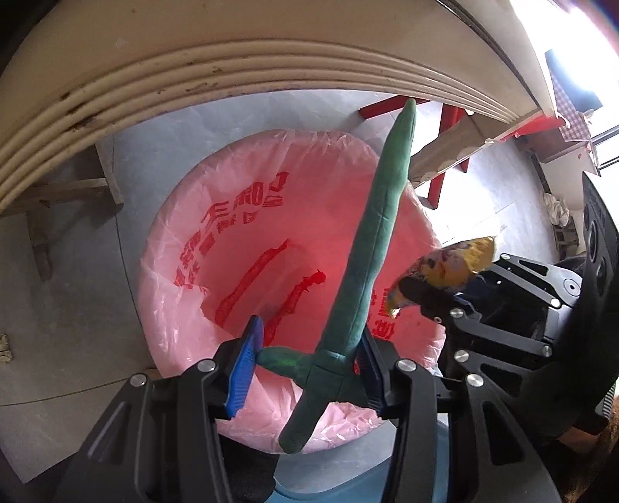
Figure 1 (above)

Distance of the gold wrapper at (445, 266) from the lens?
approx. 11.9 cm

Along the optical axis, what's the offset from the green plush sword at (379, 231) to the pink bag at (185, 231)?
approx. 7.2 cm

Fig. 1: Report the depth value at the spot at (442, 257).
approx. 12.4 cm

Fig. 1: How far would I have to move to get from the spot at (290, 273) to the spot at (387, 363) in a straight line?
approx. 34.4 cm

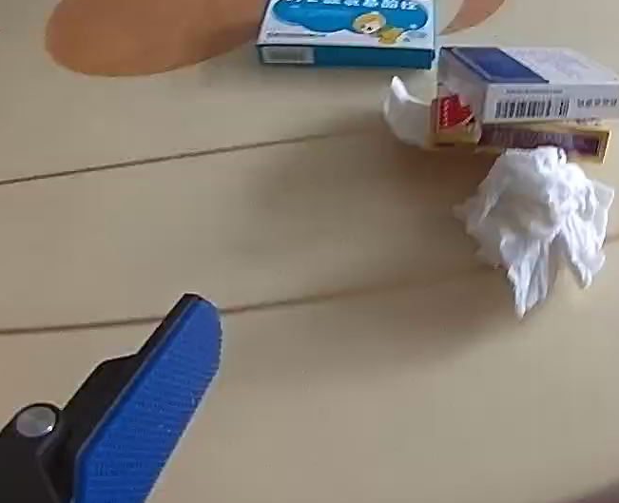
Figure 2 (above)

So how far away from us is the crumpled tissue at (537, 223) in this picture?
approx. 22.6 cm

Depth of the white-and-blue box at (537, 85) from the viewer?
approx. 24.9 cm

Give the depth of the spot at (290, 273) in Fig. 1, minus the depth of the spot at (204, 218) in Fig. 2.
11.6 cm

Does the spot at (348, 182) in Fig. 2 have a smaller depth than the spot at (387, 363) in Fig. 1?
nope

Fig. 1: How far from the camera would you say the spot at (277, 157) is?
approx. 18.5 cm

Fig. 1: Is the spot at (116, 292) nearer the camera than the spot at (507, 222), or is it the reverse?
the spot at (116, 292)

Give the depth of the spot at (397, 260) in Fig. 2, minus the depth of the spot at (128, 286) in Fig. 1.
-6.1 cm

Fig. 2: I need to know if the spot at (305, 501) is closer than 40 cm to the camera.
yep

